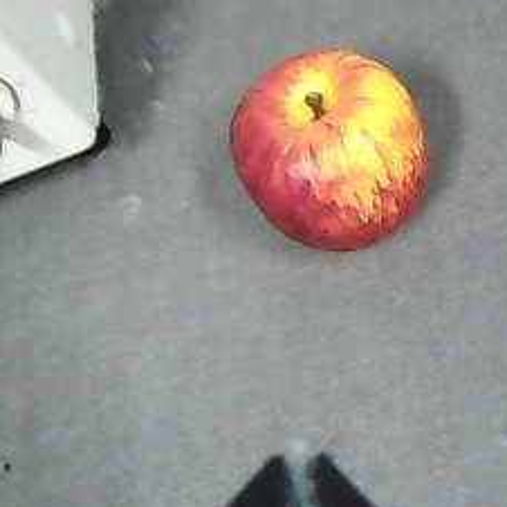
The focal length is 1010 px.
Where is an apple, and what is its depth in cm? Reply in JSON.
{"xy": [326, 131], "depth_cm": 36.7}
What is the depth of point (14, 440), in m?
0.439
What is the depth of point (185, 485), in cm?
39.9
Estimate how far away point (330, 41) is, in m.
0.475
